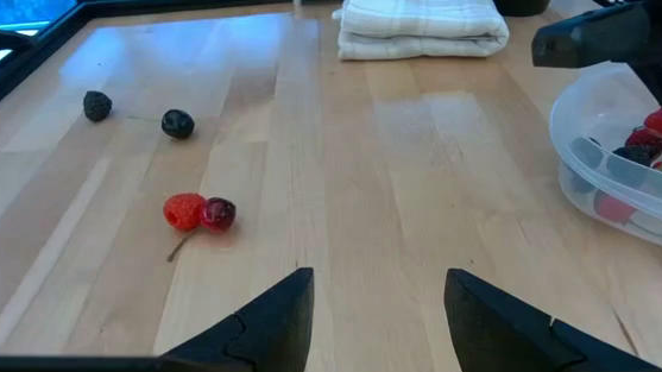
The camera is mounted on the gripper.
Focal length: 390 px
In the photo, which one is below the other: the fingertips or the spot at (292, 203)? the fingertips
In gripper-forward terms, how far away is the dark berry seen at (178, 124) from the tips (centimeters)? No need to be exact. 23 cm
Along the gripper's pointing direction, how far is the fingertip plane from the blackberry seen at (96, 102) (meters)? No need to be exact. 0.26 m
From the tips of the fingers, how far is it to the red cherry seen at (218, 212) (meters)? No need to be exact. 0.16 m
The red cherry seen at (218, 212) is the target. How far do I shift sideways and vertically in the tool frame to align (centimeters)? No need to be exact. 9 cm left; 2 cm down
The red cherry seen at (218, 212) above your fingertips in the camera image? yes
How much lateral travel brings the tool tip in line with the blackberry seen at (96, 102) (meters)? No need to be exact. 0.24 m left
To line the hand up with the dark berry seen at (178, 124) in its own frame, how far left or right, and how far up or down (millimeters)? 149 mm left; 21 mm up
